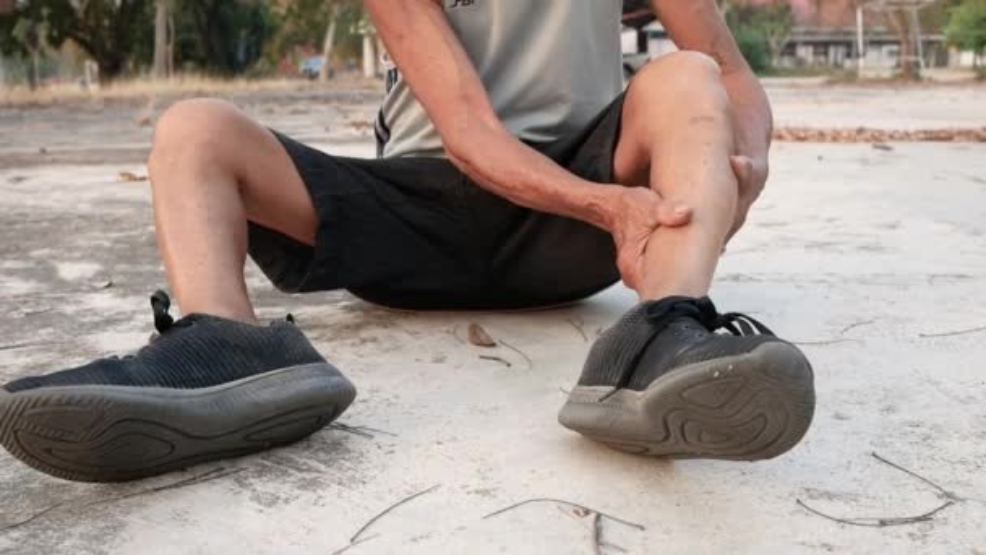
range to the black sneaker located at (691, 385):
1.70 m.
